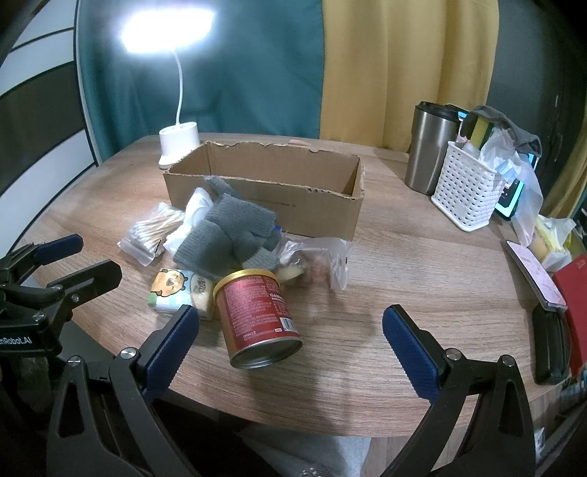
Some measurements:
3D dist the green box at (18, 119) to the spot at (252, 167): Not in the image
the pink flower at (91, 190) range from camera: Pink flower not visible
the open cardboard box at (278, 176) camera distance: 0.355 m
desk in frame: Yes
